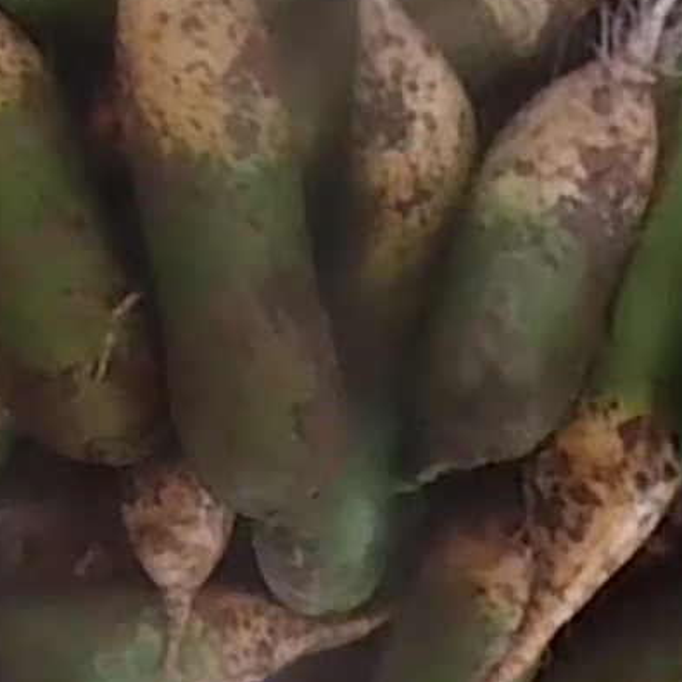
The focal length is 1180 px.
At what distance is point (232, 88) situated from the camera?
0.455m

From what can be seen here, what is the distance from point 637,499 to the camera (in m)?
0.484

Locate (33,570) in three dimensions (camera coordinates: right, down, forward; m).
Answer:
(-0.156, 0.116, 0.578)

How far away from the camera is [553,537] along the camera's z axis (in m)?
0.489

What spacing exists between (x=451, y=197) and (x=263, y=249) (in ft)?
0.284

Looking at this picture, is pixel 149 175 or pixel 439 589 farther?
pixel 439 589

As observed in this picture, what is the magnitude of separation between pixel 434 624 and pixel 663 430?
13.3 centimetres

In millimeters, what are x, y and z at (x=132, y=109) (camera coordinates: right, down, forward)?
(-80, -87, 460)

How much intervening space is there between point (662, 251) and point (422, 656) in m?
0.201

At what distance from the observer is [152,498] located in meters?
0.524

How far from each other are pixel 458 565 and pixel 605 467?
9.1 centimetres

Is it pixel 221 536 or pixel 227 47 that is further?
pixel 221 536

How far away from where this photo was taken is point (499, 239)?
0.460 metres

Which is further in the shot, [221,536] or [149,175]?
[221,536]

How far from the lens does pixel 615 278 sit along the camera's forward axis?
19.08 inches

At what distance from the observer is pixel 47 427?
0.469m

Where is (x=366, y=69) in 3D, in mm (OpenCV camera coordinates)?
(8, -106, 498)

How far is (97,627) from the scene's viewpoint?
53.1 centimetres

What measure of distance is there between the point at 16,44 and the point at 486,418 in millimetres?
245

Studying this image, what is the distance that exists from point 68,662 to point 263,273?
209 millimetres

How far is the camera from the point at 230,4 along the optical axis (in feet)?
1.522
